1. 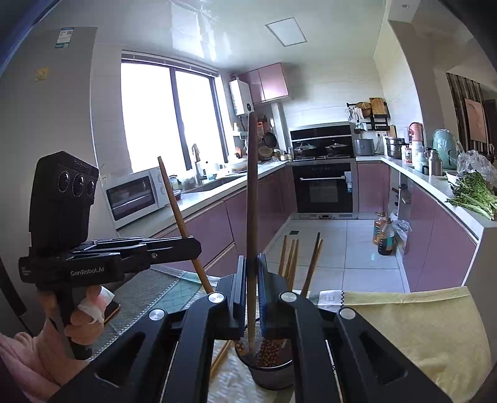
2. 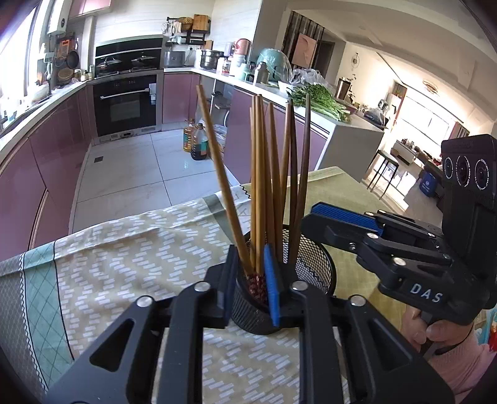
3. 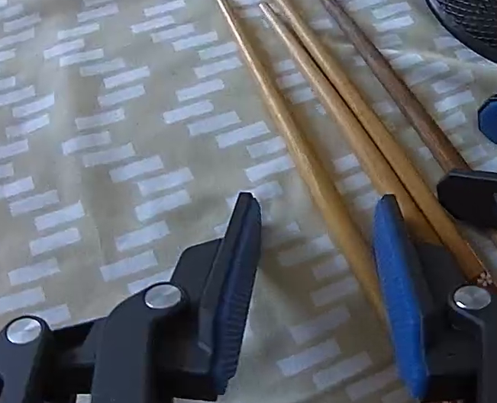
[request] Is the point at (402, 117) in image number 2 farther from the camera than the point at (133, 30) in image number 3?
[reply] yes
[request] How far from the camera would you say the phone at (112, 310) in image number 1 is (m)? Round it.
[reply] 0.4 meters
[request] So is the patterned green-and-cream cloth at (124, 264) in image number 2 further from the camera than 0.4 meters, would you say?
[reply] no
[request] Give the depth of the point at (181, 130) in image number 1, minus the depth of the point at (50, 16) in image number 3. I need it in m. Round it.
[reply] 1.6 meters
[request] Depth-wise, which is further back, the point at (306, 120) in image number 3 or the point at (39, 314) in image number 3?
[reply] the point at (306, 120) in image number 3
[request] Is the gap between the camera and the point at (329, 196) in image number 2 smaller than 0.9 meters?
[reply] yes
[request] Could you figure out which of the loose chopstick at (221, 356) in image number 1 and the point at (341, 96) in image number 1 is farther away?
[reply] the point at (341, 96) in image number 1
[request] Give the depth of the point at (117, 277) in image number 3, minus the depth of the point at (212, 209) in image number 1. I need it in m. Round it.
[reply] -1.0 meters
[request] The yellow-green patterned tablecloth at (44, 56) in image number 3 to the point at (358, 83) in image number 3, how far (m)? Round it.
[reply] 0.1 meters
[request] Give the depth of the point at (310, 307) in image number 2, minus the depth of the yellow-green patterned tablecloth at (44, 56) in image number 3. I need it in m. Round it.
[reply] -0.1 meters
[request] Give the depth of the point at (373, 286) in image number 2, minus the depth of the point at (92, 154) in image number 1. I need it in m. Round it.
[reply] -0.2 meters
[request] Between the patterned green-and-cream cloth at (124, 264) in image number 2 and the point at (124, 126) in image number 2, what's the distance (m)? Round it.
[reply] 2.2 meters
